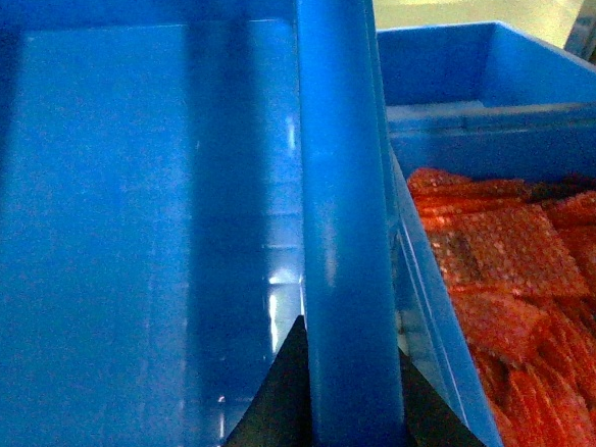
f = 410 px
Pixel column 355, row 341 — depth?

The distance between the camera and pixel column 355, row 341 comes out to 0.068 m.

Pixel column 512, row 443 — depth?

The distance between the camera and pixel column 512, row 443 comes out to 0.252 m.

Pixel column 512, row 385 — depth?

The distance between the camera and pixel column 512, row 385 comes out to 0.304 m.

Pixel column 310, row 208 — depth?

The distance between the camera and pixel column 310, row 208 comes out to 0.075 m.

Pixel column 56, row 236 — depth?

The distance between the camera and pixel column 56, row 236 comes out to 0.245 m.

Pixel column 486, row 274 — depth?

The distance between the camera and pixel column 486, row 274 comes out to 0.396 m.

